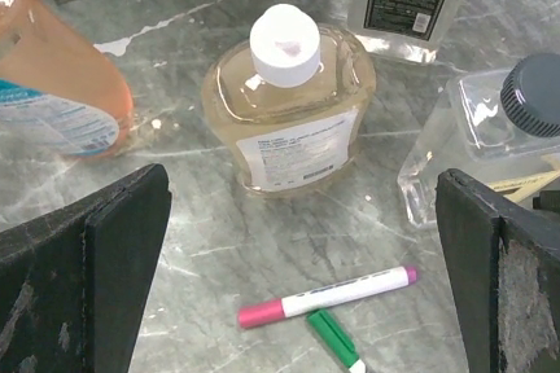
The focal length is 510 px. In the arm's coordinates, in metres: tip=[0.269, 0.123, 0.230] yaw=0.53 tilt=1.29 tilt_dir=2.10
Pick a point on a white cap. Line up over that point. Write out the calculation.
White cap: at (284, 38)
Spot straight below the gripper: (313, 266)
Error right in the picture ≈ -0.012 m
Error up in the picture ≈ 0.068 m
Picture right, in the arm's axes = (cos(yaw), sin(yaw)) = (cos(0.53), sin(0.53)) = (0.863, 0.506)
Picture up, in the arm's axes = (-sin(yaw), cos(yaw)) = (-0.506, 0.863)
Move = error right × picture right + error up × picture up = -0.012 × (0.863, 0.506) + 0.068 × (-0.506, 0.863) = (-0.045, 0.053) m
Goal = tip + move = (0.269, 0.123) + (-0.045, 0.053) = (0.224, 0.176) m
Length of the move = √((-0.045)² + 0.053²) = 0.070 m
Lined up before moving (within 0.02 m)? 0.070 ≥ 0.02, so no
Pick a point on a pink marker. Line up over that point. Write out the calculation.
Pink marker: at (276, 310)
Spot straight below the gripper: (313, 266)
Error right in the picture ≈ -0.023 m
Error up in the picture ≈ -0.029 m
Picture right, in the arm's axes = (cos(yaw), sin(yaw)) = (cos(0.53), sin(0.53)) = (0.863, 0.506)
Picture up, in the arm's axes = (-sin(yaw), cos(yaw)) = (-0.506, 0.863)
Move = error right × picture right + error up × picture up = -0.023 × (0.863, 0.506) + (-0.029) × (-0.506, 0.863) = (-0.005, -0.037) m
Goal = tip + move = (0.269, 0.123) + (-0.005, -0.037) = (0.264, 0.086) m
Length of the move = √((-0.005)² + (-0.037)²) = 0.037 m
Lined up before moving (within 0.02 m)? 0.037 ≥ 0.02, so no
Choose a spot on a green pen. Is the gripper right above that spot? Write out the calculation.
Green pen: at (336, 339)
Spot straight below the gripper: (313, 266)
Error right in the picture ≈ 0.015 m
Error up in the picture ≈ -0.047 m
Picture right, in the arm's axes = (cos(yaw), sin(yaw)) = (cos(0.53), sin(0.53)) = (0.863, 0.506)
Picture up, in the arm's axes = (-sin(yaw), cos(yaw)) = (-0.506, 0.863)
Move = error right × picture right + error up × picture up = 0.015 × (0.863, 0.506) + (-0.047) × (-0.506, 0.863) = (0.037, -0.033) m
Goal = tip + move = (0.269, 0.123) + (0.037, -0.033) = (0.306, 0.090) m
Length of the move = √(0.037² + (-0.033)²) = 0.050 m
Lined up (within 0.02 m)? 0.050 ≥ 0.02, so no
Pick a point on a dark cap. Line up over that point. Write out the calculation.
Dark cap: at (547, 96)
Spot straight below the gripper: (313, 266)
Error right in the picture ≈ 0.098 m
Error up in the picture ≈ 0.048 m
Picture right, in the arm's axes = (cos(yaw), sin(yaw)) = (cos(0.53), sin(0.53)) = (0.863, 0.506)
Picture up, in the arm's axes = (-sin(yaw), cos(yaw)) = (-0.506, 0.863)
Move = error right × picture right + error up × picture up = 0.098 × (0.863, 0.506) + 0.048 × (-0.506, 0.863) = (0.060, 0.091) m
Goal = tip + move = (0.269, 0.123) + (0.060, 0.091) = (0.329, 0.214) m
Length of the move = √(0.060² + 0.091²) = 0.109 m
Lined up before moving (within 0.02 m)? 0.109 ≥ 0.02, so no
